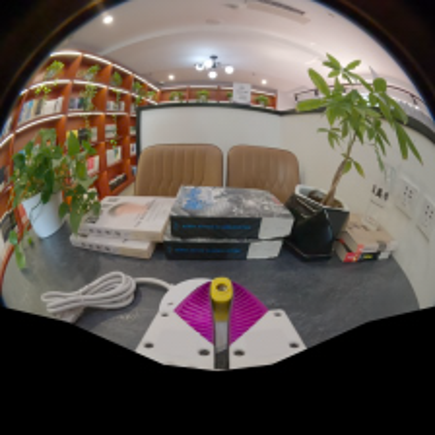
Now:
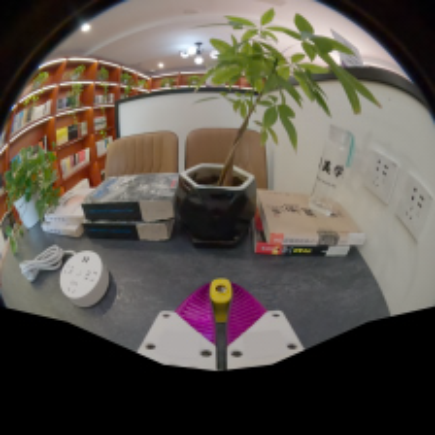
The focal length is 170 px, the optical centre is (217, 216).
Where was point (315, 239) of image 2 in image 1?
[376, 247]
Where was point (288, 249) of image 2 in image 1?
[361, 256]
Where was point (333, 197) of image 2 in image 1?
[380, 215]
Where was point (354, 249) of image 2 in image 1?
[391, 253]
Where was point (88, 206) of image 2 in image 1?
[182, 220]
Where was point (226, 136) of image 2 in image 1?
[265, 155]
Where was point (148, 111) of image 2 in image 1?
[173, 122]
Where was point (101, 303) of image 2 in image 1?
hidden
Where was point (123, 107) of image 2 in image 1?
[145, 115]
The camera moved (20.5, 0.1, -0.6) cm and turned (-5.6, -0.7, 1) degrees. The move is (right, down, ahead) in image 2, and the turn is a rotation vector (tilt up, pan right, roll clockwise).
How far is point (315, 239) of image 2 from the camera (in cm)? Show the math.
Same point in image 1: (376, 247)
Lens distortion: too large to triangulate
Depth by eye ≈ 25.7 cm
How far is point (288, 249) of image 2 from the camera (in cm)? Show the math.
Same point in image 1: (361, 256)
Lens distortion: too large to triangulate
Depth by eye ≈ 27.8 cm
